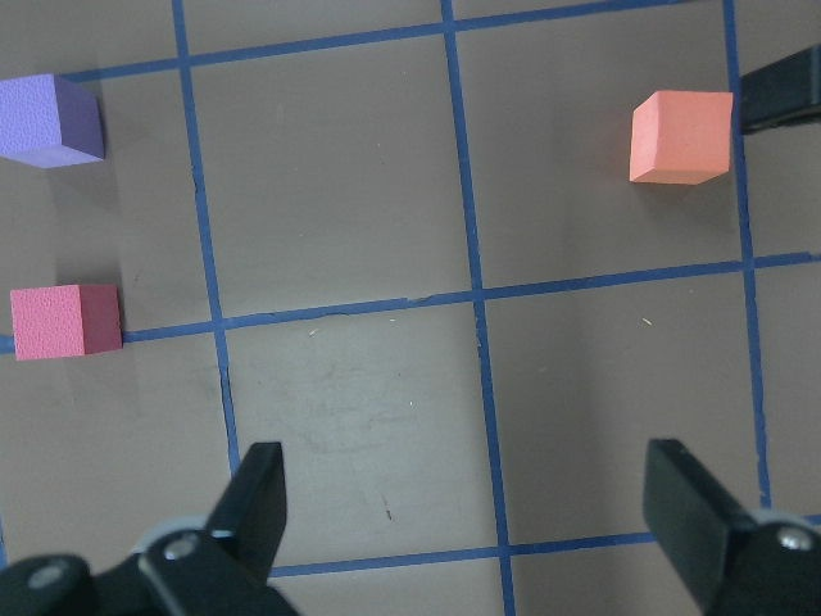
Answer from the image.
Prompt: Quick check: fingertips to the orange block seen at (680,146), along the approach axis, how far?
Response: 33.9 centimetres

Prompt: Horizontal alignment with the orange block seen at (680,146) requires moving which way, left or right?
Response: right

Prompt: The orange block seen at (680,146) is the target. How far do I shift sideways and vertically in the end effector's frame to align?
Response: right by 18.3 centimetres, then up by 9.7 centimetres

